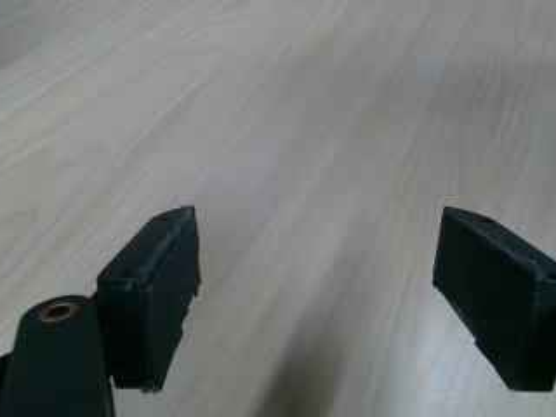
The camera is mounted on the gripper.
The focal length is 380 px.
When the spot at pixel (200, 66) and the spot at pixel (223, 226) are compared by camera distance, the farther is the spot at pixel (200, 66).
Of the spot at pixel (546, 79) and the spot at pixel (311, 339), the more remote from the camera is the spot at pixel (546, 79).
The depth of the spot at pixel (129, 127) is 19cm.
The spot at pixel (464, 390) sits 13cm from the camera.
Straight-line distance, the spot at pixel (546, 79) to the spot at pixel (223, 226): 23cm.
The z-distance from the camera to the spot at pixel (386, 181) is 18cm.
